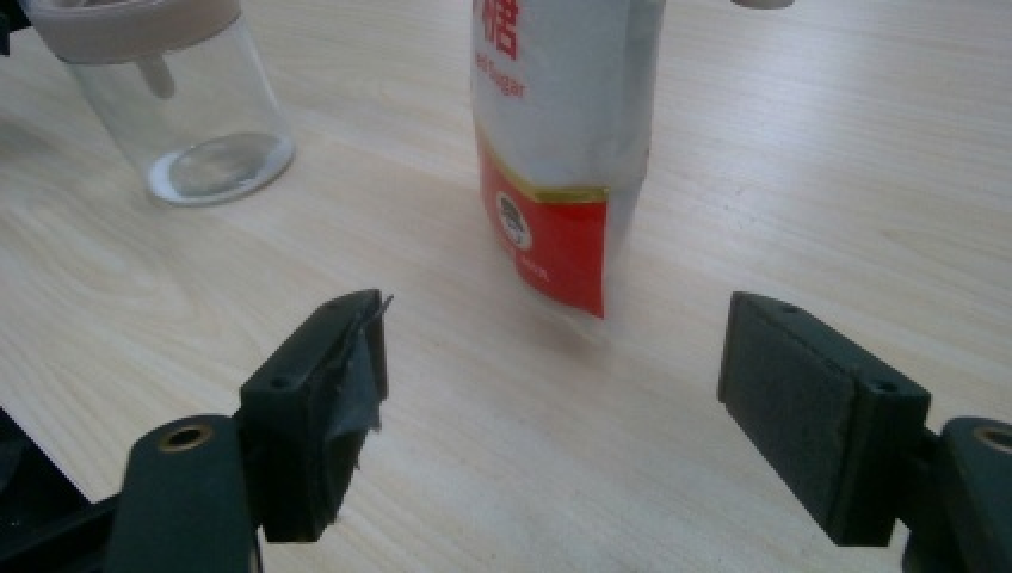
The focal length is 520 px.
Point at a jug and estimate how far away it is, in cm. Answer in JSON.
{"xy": [180, 99], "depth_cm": 22.8}
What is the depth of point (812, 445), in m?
0.073
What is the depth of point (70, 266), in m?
0.241
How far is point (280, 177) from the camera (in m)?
0.277
